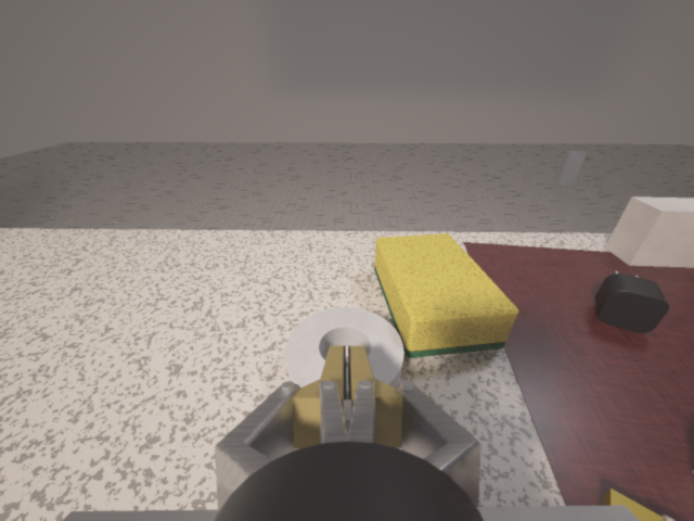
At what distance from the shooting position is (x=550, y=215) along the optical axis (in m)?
2.12

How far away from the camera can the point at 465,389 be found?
0.18 meters

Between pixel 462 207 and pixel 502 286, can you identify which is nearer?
pixel 502 286

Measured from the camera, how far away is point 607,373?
7.35 inches

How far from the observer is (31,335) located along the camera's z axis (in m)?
0.21

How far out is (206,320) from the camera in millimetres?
228

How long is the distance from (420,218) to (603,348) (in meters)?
1.93

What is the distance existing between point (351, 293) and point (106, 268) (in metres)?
0.24

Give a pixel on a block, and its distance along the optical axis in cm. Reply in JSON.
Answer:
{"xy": [655, 232], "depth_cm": 27.3}

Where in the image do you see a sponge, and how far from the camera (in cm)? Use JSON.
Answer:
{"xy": [440, 296], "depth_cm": 19.6}

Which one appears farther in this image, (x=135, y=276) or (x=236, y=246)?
(x=236, y=246)

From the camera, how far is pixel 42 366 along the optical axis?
0.19 m

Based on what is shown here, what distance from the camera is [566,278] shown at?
0.27m

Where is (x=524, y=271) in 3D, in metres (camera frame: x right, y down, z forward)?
(0.170, 0.011, 0.283)

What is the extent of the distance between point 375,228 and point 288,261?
5.465 feet

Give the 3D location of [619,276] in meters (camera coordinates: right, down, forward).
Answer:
(0.205, 0.012, 0.222)

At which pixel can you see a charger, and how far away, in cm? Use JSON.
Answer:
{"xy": [630, 303], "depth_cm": 20.9}

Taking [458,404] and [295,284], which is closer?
[458,404]

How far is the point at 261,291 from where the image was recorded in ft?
0.85

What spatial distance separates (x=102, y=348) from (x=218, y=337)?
0.253 ft
